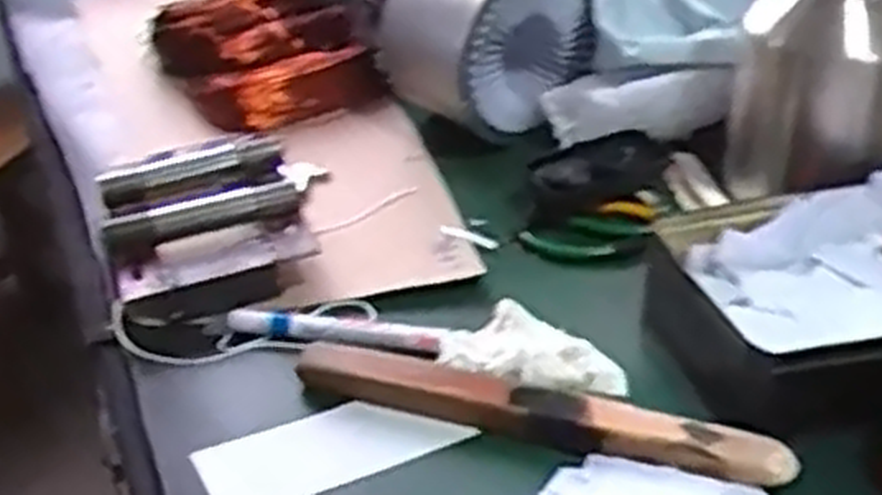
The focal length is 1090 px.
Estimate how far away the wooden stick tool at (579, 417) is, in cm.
60.6
